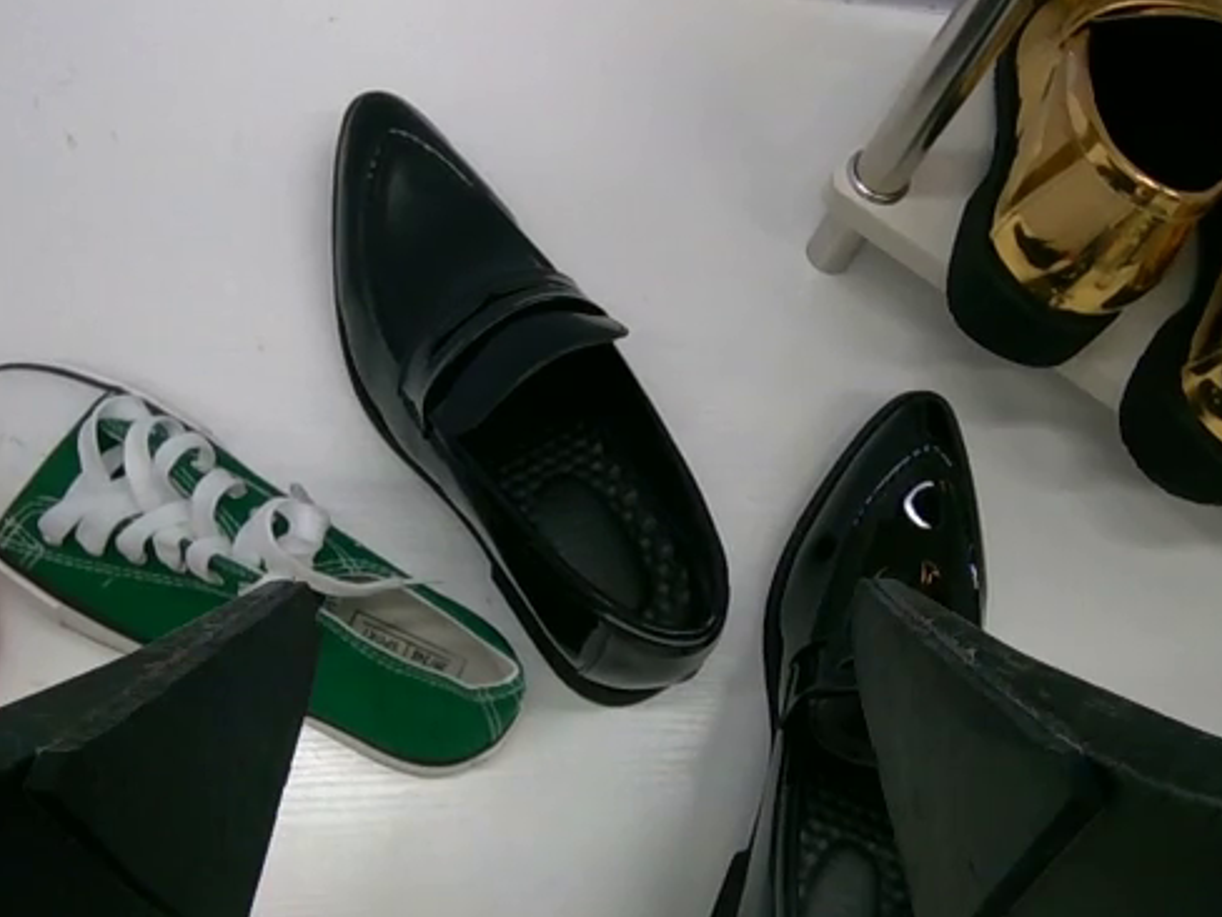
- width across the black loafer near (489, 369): 0.11 metres
